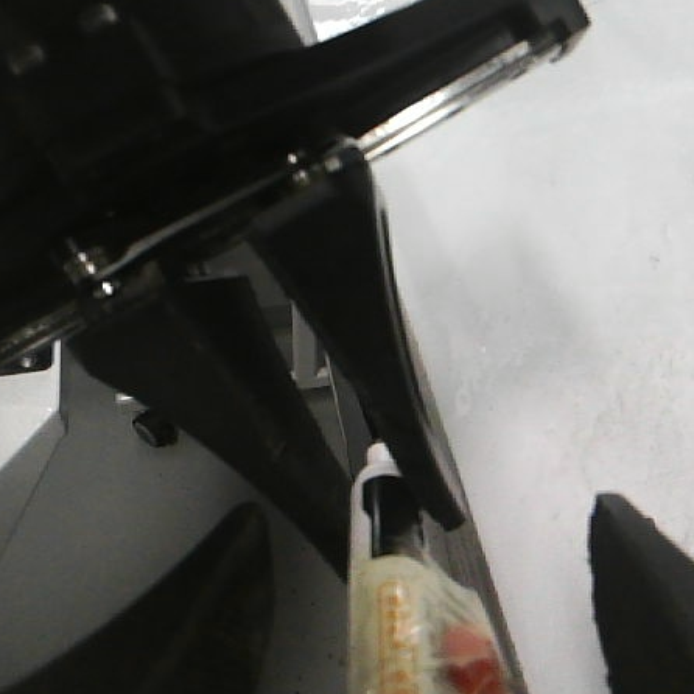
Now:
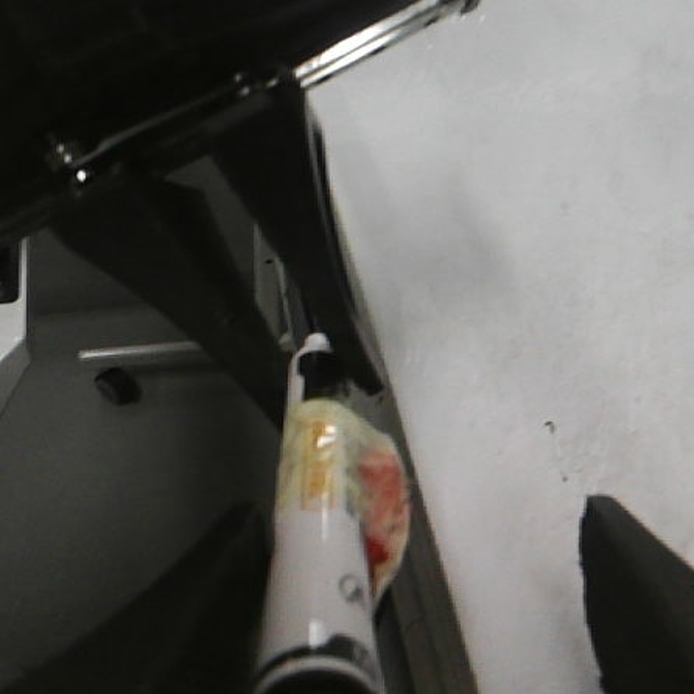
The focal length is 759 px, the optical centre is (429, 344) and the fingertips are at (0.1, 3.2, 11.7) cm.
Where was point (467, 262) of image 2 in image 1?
[539, 323]
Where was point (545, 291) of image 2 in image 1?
[636, 359]
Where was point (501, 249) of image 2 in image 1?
[580, 309]
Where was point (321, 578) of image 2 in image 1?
out of view
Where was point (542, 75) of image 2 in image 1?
[620, 107]
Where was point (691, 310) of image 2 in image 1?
out of view
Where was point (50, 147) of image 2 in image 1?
[70, 255]
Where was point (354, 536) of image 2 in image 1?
out of view
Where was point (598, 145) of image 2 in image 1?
[692, 187]
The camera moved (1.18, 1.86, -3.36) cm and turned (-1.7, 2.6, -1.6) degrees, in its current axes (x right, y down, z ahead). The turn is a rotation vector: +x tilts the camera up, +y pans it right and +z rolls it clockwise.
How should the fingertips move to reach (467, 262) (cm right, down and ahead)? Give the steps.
Match in image 1: (539, 323)
Lens distortion: small
Corrected for the turn = (539, 323) rotated by (1.7, -2.6, 1.6) degrees = (505, 303)
Parallax in y = 303 - 262 = 41 px
Pixels from centre = 303 - 344 = -41 px
Depth = (focal length * move down - pixels from centre * move ahead) / parallax = (759 * 1.86 - (-41) * (-3.36)) / 41 = (1411.74 - 137.76) / 41 = 1273.98 / 41 = 31.1 cm
Right of the camera = (x - centre x) * depth / focal length = (467 - 429) * 31.1 / 759 = 1.6 cm
Down from the camera = (y - centre y) * depth / focal length = (262 - 344) * 31.1 / 759 = -3.4 cm
Offset = (right, down, depth) - fingertips = (1.6, -3.4, 31.1) - (0.1, 3.2, 11.7) = (1.5, -6.6, 19.4) cm
Is that point where the fingertips would close? no
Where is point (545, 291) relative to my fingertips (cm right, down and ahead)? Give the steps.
Match in image 1: (636, 359)
Lens distortion: small
Corrected for the turn = (636, 359) rotated by (1.7, -2.6, 1.6) degrees = (599, 342)
Parallax in x = 599 - 545 = 54 px
Pixels from centre = 599 - 429 = 170 px
Depth = (focal length * move right - pixels from centre * move ahead) / parallax = (759 * 1.18 - 170 * (-3.36)) / 54 = (895.62 - (-571.2)) / 54 = 1466.82 / 54 = 27.2 cm
Right of the camera = (x - centre x) * depth / focal length = (545 - 429) * 27.2 / 759 = 4.2 cm
Down from the camera = (y - centre y) * depth / focal length = (291 - 344) * 27.2 / 759 = -1.9 cm
Offset = (right, down, depth) - fingertips = (4.2, -1.9, 27.2) - (0.1, 3.2, 11.7) = (4.1, -5.1, 15.5) cm
Is that point where the fingertips would close? no
